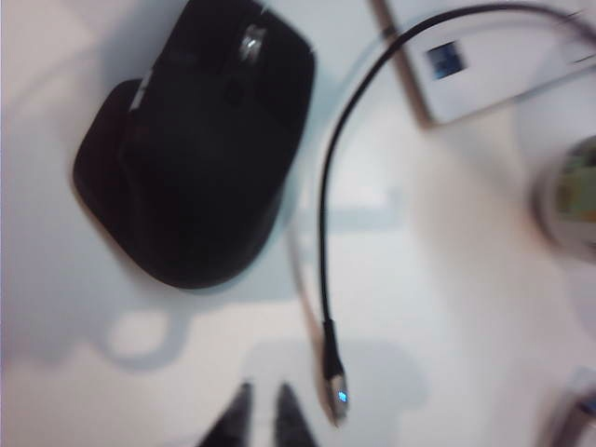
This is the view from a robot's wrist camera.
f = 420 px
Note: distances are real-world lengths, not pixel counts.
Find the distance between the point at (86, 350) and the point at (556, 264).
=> around 23.2 centimeters
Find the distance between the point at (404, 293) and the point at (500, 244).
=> around 5.8 centimeters
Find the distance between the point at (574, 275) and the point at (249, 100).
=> around 19.3 centimeters
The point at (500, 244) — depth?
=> around 22.0 centimeters
